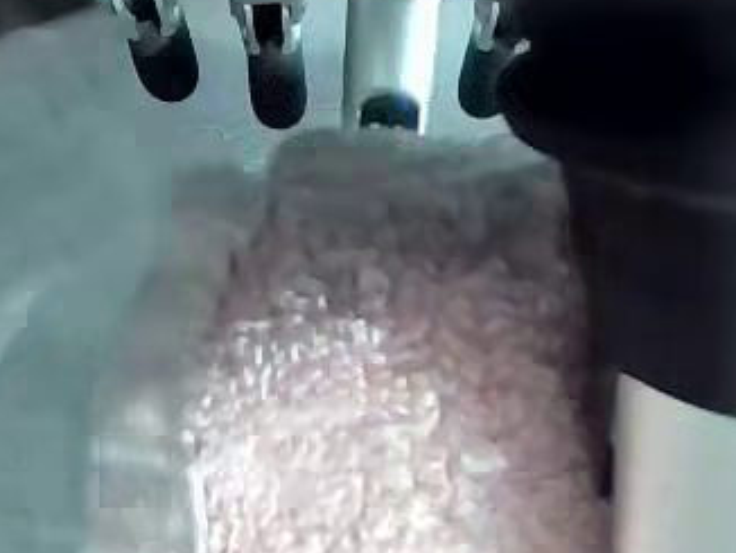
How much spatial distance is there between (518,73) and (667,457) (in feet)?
0.17

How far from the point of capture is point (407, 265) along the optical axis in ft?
0.35

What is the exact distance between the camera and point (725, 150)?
0.05 metres

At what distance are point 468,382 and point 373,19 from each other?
0.07 m

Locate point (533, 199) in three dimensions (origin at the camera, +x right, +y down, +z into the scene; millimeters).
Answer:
(26, -12, 103)

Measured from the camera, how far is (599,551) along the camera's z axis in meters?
0.12

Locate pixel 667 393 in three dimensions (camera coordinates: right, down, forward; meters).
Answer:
(0.034, 0.013, 0.077)

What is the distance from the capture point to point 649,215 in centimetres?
6.3

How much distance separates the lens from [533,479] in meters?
0.12

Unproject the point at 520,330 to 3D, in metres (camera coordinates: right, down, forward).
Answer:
(0.025, 0.009, 0.109)

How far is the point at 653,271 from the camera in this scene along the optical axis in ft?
0.22

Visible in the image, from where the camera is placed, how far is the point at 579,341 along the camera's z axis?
0.11 m

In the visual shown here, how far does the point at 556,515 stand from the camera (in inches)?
4.60

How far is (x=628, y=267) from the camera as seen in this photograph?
70 millimetres
